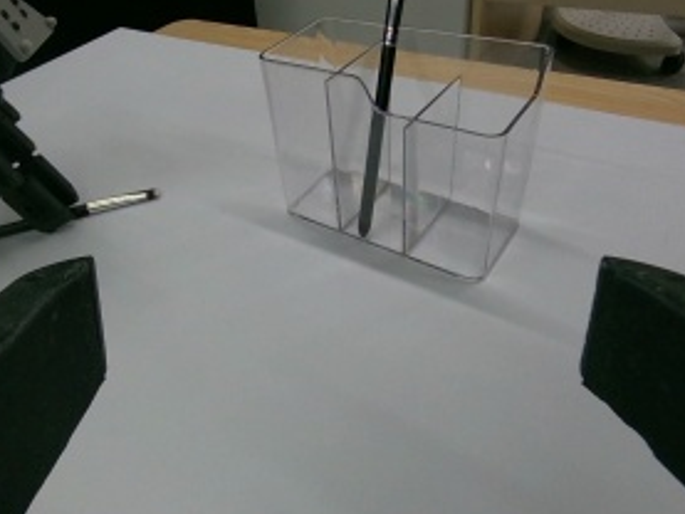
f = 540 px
<question>From where this photo was taken, how far away is the spot at pixel <114, 433>? Use a full sentence.</question>
<answer>The camera sees the spot at pixel <114, 433> at a depth of 22.7cm.</answer>
<question>closest to cam between the spot at pixel <161, 292> and the spot at pixel <574, 512>? Use a full sentence.</question>
<answer>From the camera's viewpoint, the closer of the spot at pixel <161, 292> and the spot at pixel <574, 512> is the spot at pixel <574, 512>.</answer>
<question>Which has the lower depth value, the spot at pixel <468, 8> or the spot at pixel <55, 77>? Use a full sentence.</question>
<answer>Measured from the camera, the closer of the spot at pixel <468, 8> and the spot at pixel <55, 77> is the spot at pixel <55, 77>.</answer>
<question>Report the depth value at the spot at pixel <82, 473>. Use a full sentence.</question>
<answer>The camera sees the spot at pixel <82, 473> at a depth of 21.4cm.</answer>
<question>How far off is the spot at pixel <204, 65> from whoever took this picture? Use a full sentence.</question>
<answer>Along the camera's viewing axis, the spot at pixel <204, 65> is 52.3cm out.</answer>
<question>Determine the distance from the spot at pixel <574, 512> to the spot at pixel <114, 433>. Use a full sentence.</question>
<answer>The spot at pixel <574, 512> and the spot at pixel <114, 433> sit about 18.2cm from each other.</answer>
